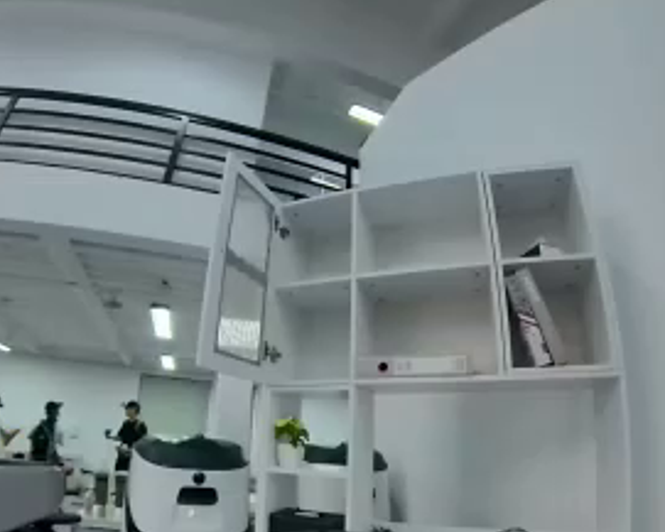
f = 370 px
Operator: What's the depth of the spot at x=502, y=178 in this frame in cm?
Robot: 111.2 cm.
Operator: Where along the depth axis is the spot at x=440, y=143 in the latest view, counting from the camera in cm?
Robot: 227.6 cm.
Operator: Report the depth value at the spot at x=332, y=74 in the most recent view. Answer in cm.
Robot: 422.0 cm.
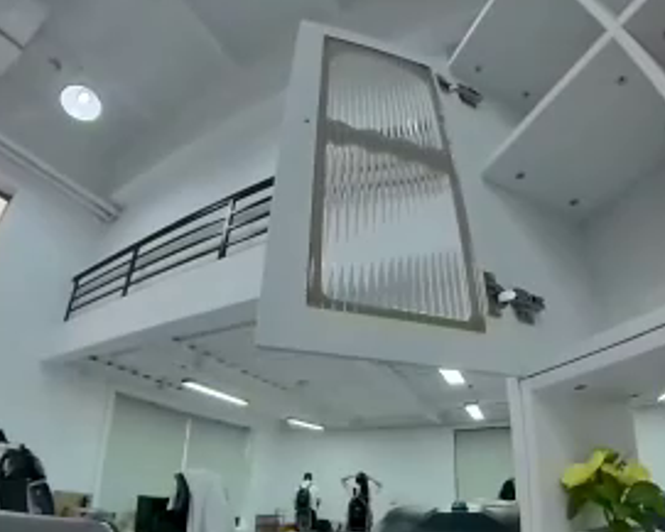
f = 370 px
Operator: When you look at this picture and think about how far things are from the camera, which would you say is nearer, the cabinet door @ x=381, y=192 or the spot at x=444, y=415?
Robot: The cabinet door @ x=381, y=192.
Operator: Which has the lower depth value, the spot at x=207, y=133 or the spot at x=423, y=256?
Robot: The spot at x=423, y=256.
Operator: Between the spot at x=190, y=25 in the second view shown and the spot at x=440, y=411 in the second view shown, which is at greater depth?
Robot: The spot at x=440, y=411 in the second view shown.
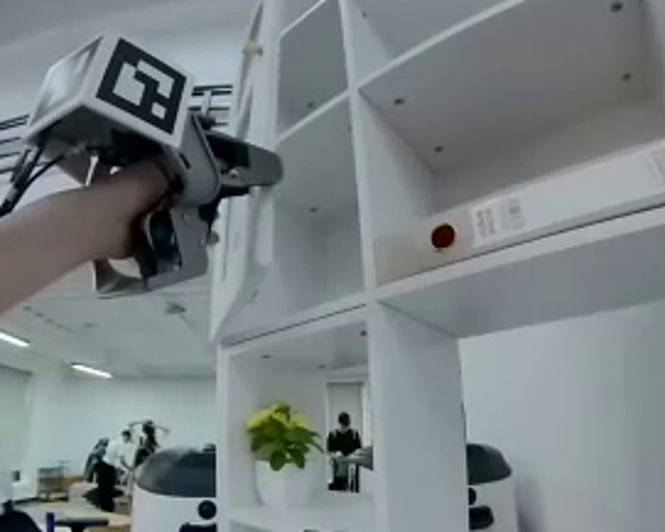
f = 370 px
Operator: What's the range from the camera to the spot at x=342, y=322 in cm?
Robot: 41.2 cm.
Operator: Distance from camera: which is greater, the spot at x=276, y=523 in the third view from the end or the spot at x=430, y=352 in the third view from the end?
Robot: The spot at x=430, y=352 in the third view from the end.
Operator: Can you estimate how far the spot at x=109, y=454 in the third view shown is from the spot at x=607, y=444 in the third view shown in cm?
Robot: 576.6 cm.
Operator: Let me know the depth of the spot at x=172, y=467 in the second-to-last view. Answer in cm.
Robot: 444.6 cm.
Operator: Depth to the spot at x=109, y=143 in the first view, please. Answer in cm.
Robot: 280.1 cm.
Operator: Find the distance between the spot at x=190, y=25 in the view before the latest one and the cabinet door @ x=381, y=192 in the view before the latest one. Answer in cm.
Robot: 447.8 cm.
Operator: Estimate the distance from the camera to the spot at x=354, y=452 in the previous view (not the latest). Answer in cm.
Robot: 552.2 cm.
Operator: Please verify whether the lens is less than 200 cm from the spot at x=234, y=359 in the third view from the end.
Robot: Yes.
